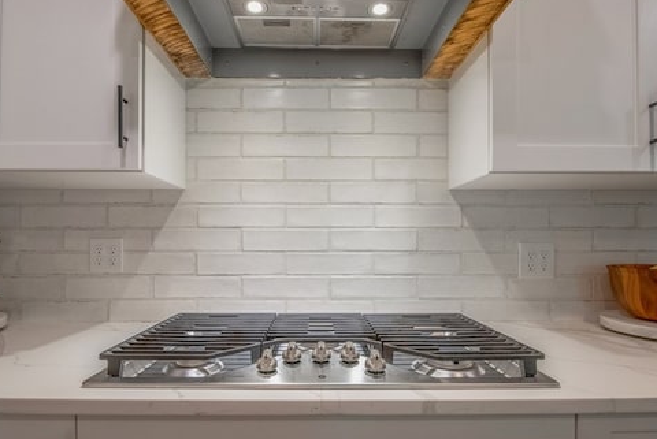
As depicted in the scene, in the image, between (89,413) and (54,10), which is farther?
(54,10)

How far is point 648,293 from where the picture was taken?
1.26 m

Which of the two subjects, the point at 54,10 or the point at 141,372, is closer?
the point at 141,372

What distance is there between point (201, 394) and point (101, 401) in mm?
177

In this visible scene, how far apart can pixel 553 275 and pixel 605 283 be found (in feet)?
0.59

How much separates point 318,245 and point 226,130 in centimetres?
50

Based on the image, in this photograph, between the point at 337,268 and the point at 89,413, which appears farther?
the point at 337,268

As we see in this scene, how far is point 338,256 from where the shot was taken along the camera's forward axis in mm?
1470

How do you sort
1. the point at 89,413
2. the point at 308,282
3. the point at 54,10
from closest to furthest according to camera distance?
1. the point at 89,413
2. the point at 54,10
3. the point at 308,282

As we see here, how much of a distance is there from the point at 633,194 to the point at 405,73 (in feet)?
2.90

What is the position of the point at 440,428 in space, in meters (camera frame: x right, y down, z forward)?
(0.21, 0.40, 0.80)

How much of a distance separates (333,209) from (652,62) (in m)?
0.96

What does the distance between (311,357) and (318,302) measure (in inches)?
19.3

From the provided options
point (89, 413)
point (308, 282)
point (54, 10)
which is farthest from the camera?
point (308, 282)

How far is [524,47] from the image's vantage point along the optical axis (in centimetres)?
112

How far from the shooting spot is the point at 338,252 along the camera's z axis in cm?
147

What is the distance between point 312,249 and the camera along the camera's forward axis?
4.82 ft

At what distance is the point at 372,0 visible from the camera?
1116mm

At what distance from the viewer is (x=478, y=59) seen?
122 cm

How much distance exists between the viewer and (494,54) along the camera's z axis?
1.12 metres

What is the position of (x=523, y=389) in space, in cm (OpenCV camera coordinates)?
(38, 33, 82)

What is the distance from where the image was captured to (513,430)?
80 centimetres

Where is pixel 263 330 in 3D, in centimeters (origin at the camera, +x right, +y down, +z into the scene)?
(-18, 30, 114)
